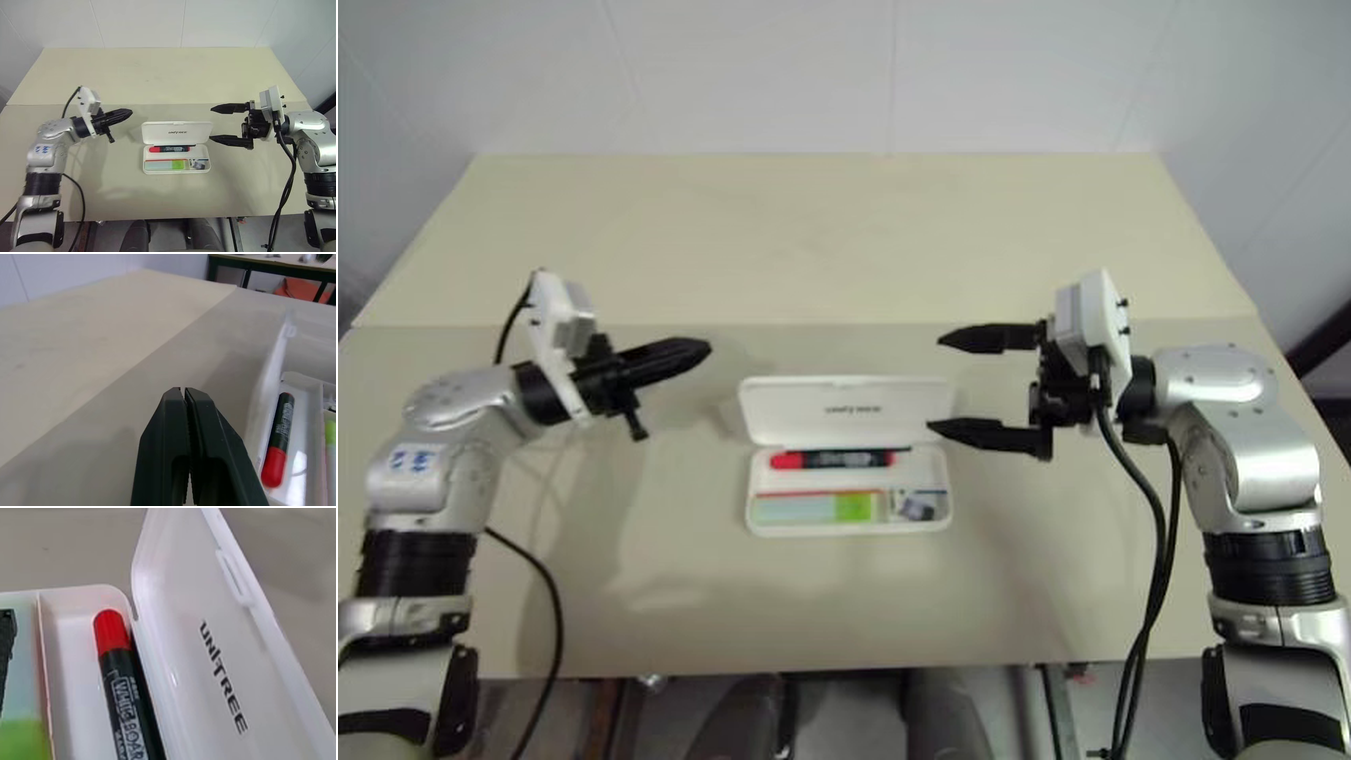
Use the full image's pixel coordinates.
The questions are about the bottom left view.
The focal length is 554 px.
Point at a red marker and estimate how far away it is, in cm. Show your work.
Pixel: (126, 723)
Edges: (113, 732), (151, 723)
Size in the image = sqrt((151 - 113)**2 + (732 - 723)**2) = 39 px
True size ~ 1.7 cm
Distance = focal length * true size / size in the image = 554 * 1.7 / 39 = 24.1 cm
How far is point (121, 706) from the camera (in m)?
0.26
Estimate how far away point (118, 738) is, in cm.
24.7
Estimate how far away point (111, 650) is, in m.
0.28
